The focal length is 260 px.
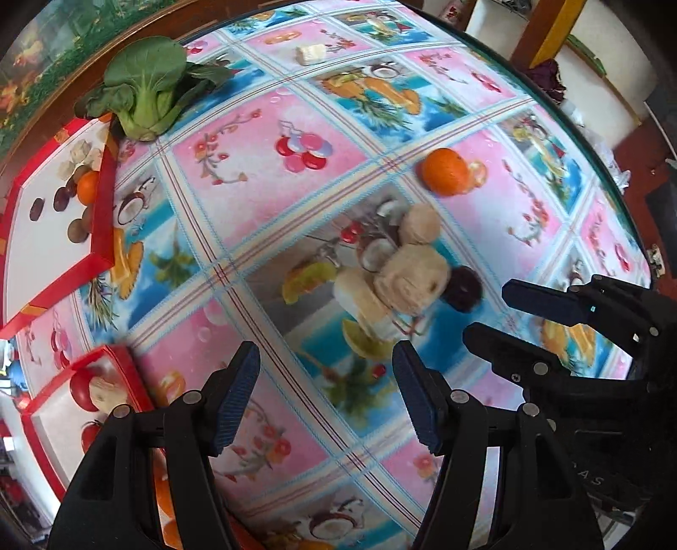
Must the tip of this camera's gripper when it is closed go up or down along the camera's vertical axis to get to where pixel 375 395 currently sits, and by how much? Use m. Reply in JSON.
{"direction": "down", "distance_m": 0.037}

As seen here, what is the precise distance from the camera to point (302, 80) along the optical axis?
20.8 cm

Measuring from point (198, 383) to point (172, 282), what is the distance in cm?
7.1

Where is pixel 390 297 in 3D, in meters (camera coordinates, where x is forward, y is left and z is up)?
(0.139, -0.035, -0.011)

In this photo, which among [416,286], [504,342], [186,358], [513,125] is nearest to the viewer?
[504,342]

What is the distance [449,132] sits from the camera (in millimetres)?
194

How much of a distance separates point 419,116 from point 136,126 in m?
0.262

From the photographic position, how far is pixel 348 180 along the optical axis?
0.583 ft

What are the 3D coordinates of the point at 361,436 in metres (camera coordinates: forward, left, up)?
(0.140, -0.022, -0.099)

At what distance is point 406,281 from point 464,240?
7.9cm

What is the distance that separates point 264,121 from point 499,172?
8.51 inches

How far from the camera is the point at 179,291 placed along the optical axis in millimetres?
158

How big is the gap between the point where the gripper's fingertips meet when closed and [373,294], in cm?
4.9

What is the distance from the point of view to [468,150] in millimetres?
189

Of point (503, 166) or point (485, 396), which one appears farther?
point (503, 166)

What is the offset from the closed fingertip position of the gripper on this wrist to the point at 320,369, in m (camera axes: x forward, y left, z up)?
(0.019, 0.002, -0.020)

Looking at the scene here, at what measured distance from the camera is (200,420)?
0.066 meters

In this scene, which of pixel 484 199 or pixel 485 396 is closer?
pixel 485 396

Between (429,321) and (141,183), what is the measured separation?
10.22 inches

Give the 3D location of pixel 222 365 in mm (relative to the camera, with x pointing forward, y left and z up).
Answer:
(149, 65, -55)

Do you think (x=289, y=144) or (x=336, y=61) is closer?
(x=289, y=144)

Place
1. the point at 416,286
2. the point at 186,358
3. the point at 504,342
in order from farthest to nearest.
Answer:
the point at 186,358
the point at 416,286
the point at 504,342

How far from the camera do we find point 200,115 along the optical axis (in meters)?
0.198

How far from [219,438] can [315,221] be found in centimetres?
13.9

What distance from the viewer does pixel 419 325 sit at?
0.512 ft

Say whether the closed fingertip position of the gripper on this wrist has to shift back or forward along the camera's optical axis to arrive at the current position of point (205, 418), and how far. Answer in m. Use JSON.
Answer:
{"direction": "back", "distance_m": 0.065}

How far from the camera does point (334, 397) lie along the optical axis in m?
0.146
